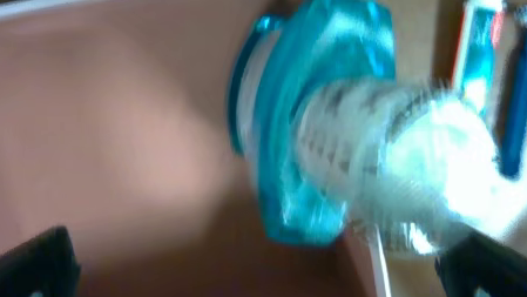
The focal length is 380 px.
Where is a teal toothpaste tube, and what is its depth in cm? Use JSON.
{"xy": [484, 6], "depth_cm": 23.6}
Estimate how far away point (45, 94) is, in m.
0.229
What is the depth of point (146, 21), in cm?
22.9
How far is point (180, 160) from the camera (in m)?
0.243
